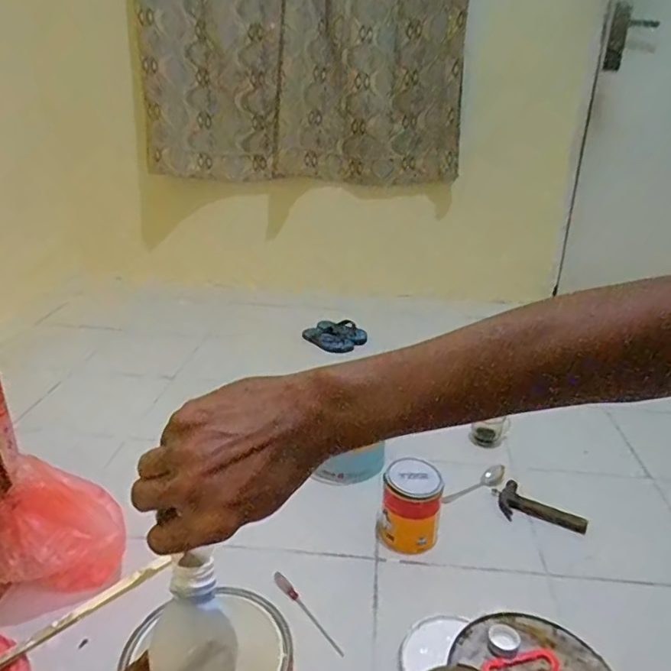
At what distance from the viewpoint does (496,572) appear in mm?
968

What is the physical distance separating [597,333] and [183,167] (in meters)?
1.980

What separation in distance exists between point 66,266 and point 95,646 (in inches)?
65.77

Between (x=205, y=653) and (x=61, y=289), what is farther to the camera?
(x=61, y=289)

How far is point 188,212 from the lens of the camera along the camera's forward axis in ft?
7.104

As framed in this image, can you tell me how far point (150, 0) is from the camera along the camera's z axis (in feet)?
5.932

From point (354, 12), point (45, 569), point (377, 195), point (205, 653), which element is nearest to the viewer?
point (205, 653)

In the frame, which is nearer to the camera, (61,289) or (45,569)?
(45,569)

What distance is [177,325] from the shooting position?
1.839 metres

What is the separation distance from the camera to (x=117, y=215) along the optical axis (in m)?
2.123

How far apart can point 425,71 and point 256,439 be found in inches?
73.30

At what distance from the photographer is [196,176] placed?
2.084 metres

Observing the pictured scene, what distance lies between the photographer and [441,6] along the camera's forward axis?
1.752 meters

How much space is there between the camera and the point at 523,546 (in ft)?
3.466

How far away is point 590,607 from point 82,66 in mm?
2200

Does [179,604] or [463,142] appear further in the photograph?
[463,142]

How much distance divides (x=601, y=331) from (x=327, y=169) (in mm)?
1925

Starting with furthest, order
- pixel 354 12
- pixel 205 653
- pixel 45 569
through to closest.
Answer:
pixel 354 12, pixel 45 569, pixel 205 653

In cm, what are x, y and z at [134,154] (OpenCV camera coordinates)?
(-74.7, -67.3, 204.5)

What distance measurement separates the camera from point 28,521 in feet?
2.794

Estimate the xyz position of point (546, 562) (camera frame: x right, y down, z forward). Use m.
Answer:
(0.378, 0.406, 0.981)

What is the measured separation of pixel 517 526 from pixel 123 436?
3.021 feet

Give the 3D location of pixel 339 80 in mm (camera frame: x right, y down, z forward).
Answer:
(15, -906, 1953)
